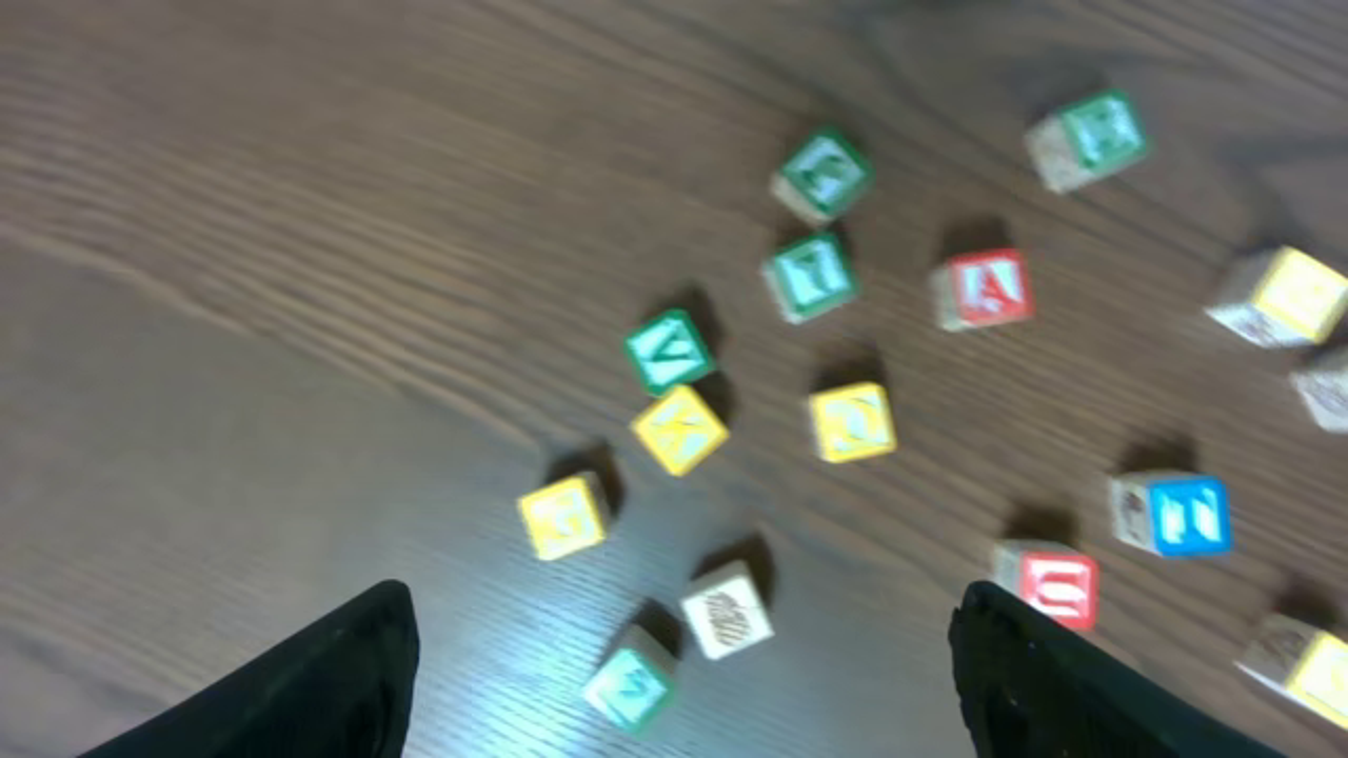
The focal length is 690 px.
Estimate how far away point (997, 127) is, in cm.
32.7
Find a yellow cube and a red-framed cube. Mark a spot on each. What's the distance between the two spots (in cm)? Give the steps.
Yellow cube: pixel (681, 432), depth ≈ 30.2 cm
Red-framed cube: pixel (980, 283), depth ≈ 29.6 cm
Offset in the image plane ≈ 14.5 cm
Depth offset = 30.2 - 29.6 = 0.6 cm
Straight-line distance = sqrt(offset in the image plane^2 + depth offset^2) = sqrt(14.5^2 + 0.6^2) = 14.5 cm
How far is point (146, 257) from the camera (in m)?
0.35
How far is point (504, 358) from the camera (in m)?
0.34
